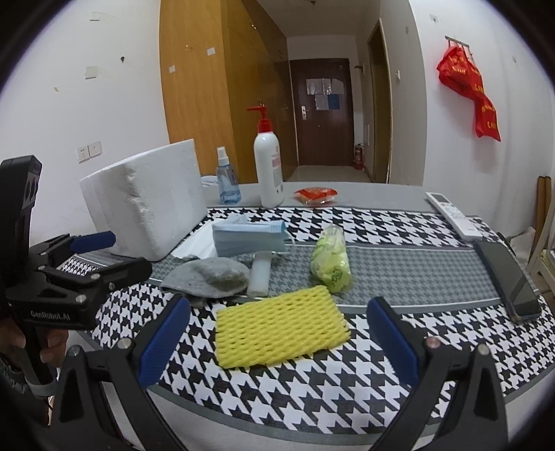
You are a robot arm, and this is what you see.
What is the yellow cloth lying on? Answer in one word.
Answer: Mat
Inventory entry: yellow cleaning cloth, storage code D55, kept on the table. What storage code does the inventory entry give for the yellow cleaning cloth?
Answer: The storage code is D55.
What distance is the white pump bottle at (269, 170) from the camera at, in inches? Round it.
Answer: 15
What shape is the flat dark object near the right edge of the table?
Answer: Rectangular with rounded corners
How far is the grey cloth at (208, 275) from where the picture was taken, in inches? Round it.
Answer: 9
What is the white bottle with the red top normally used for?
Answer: Dispensing liquid by pump
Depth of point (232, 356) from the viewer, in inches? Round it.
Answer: 6
